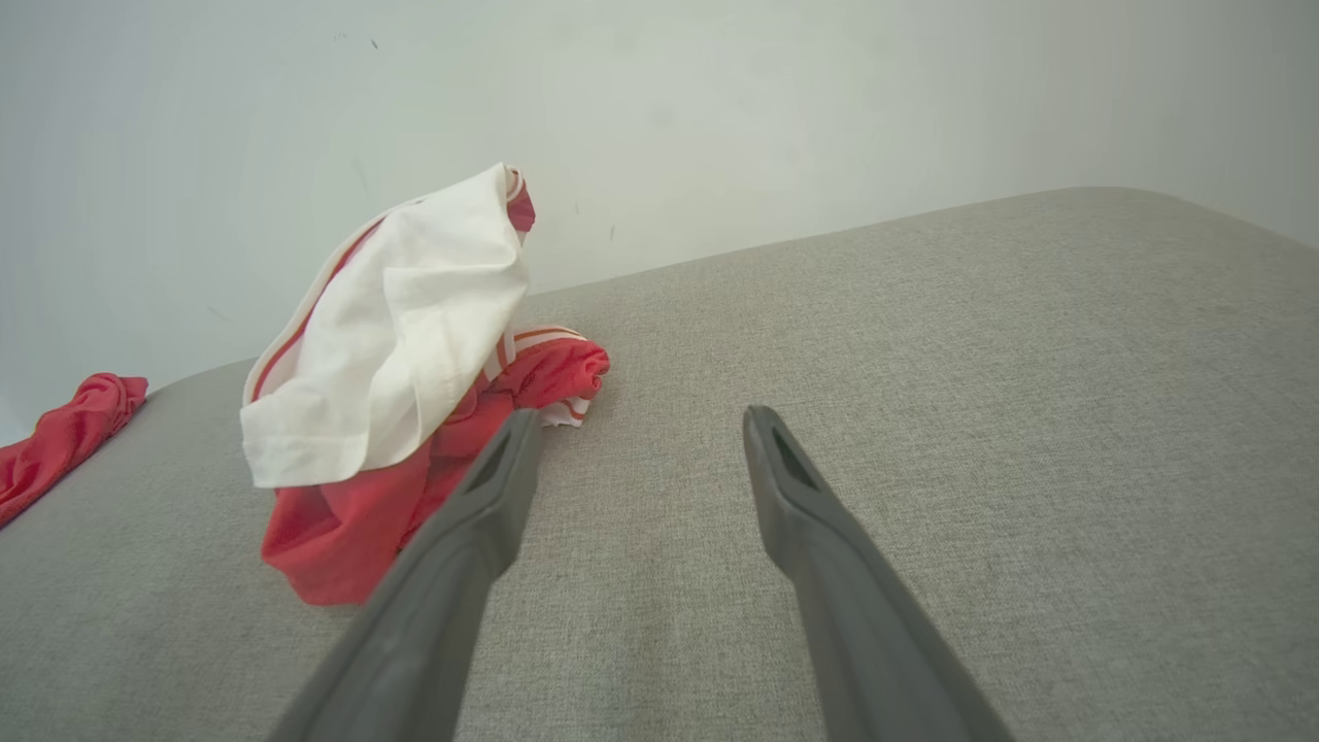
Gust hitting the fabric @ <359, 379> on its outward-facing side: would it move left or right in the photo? right
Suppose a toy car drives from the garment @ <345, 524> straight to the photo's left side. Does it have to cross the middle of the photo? no
